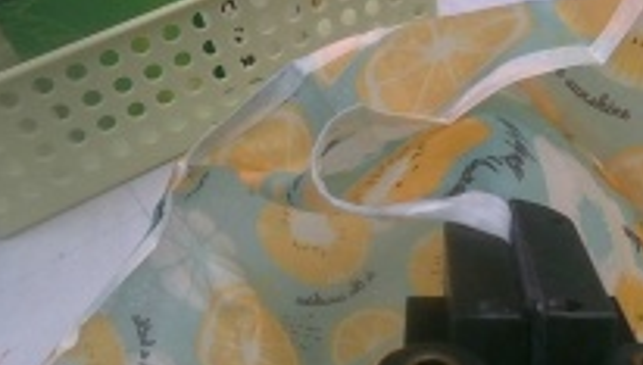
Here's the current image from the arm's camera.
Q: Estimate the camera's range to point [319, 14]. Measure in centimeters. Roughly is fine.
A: Approximately 37 cm.
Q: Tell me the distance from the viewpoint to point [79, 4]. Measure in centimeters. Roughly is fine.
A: Approximately 36 cm.
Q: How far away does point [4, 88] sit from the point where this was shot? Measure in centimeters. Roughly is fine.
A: Approximately 32 cm.
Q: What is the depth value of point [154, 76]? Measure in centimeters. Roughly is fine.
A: Approximately 35 cm.
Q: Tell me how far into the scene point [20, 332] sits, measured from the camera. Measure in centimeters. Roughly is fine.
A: Approximately 32 cm.
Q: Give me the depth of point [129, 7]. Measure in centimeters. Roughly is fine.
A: Approximately 36 cm.
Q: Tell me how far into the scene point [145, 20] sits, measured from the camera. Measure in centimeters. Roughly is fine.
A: Approximately 33 cm.
